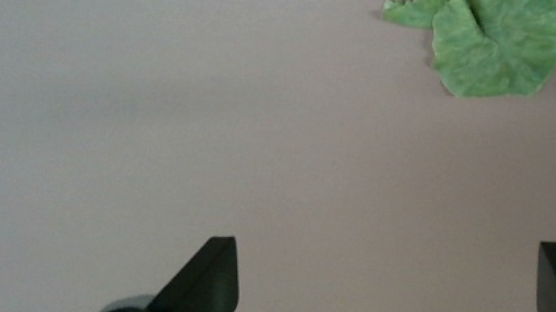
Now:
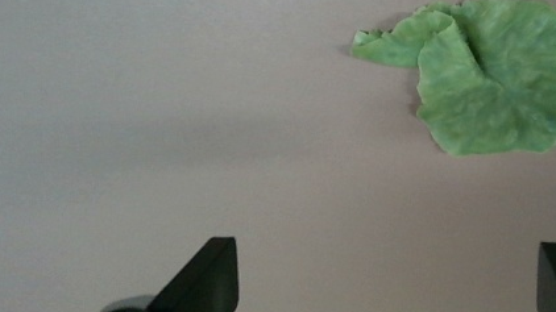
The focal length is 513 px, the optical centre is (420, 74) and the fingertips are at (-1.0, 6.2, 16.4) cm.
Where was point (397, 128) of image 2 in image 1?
[414, 76]
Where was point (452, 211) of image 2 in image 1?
[457, 142]
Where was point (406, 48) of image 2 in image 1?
[423, 13]
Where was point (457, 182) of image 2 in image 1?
[461, 119]
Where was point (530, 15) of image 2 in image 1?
out of view
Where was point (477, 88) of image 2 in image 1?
[477, 45]
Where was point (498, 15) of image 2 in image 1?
out of view
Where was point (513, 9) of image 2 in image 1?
out of view
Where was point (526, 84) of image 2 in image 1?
[515, 43]
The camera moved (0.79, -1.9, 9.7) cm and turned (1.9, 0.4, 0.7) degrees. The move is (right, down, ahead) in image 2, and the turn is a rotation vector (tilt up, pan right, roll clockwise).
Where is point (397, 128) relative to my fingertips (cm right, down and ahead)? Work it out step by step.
Match in image 1: (414, 76)
Lens distortion: small
Corrected for the turn = (414, 76) rotated by (-1.9, -0.4, -0.7) degrees = (411, 93)
Parallax in y = 93 - 128 = -35 px
Pixels from centre = 93 - 74 = 19 px
Depth = (focal length * move down - pixels from centre * move ahead) / parallax = (513 * (-1.9) - 19 * 9.7) / (-35) = (-974.7 - 184.3) / (-35) = -1159 / (-35) = 33.1 cm
Right of the camera = (x - centre x) * depth / focal length = (397 - 420) * 33.1 / 513 = -1.5 cm
Down from the camera = (y - centre y) * depth / focal length = (128 - 74) * 33.1 / 513 = 3.5 cm
Offset = (right, down, depth) - fingertips = (-1.5, 3.5, 33.1) - (-1.0, 6.2, 16.4) = (-0.5, -2.7, 16.7) cm
Would closing now pinch that exact spot? no
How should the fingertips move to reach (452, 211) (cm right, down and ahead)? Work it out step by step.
Match in image 1: (457, 142)
Lens distortion: small
Corrected for the turn = (457, 142) rotated by (-1.9, -0.4, -0.7) degrees = (455, 159)
Parallax in y = 159 - 211 = -52 px
Pixels from centre = 159 - 74 = 85 px
Depth = (focal length * move down - pixels from centre * move ahead) / parallax = (513 * (-1.9) - 85 * 9.7) / (-52) = (-974.7 - 824.5) / (-52) = -1799.2 / (-52) = 34.6 cm
Right of the camera = (x - centre x) * depth / focal length = (452 - 420) * 34.6 / 513 = 2.2 cm
Down from the camera = (y - centre y) * depth / focal length = (211 - 74) * 34.6 / 513 = 9.2 cm
Offset = (right, down, depth) - fingertips = (2.2, 9.2, 34.6) - (-1.0, 6.2, 16.4) = (3.2, 3.0, 18.2) cm
Would closing now pinch that exact spot? no
